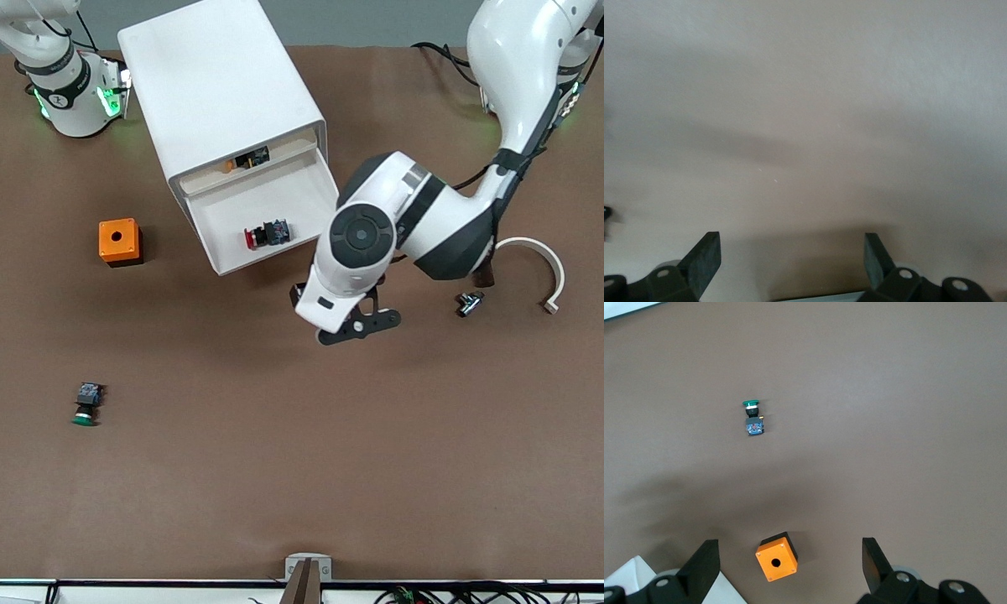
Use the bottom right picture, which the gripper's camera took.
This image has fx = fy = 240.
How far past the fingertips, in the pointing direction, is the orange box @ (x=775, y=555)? ~37.2 centimeters
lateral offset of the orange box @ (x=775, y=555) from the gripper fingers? 5.8 centimeters left
